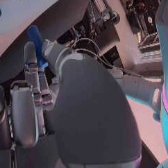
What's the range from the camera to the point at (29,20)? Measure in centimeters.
Around 16.5 centimeters.
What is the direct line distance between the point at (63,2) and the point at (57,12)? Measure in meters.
Around 0.040 meters.
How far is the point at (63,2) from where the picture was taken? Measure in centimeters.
Around 21.3 centimeters.
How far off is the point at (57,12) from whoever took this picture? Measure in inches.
Around 9.6 inches.
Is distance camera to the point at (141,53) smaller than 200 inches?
Yes.
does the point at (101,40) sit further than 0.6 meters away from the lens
Yes.
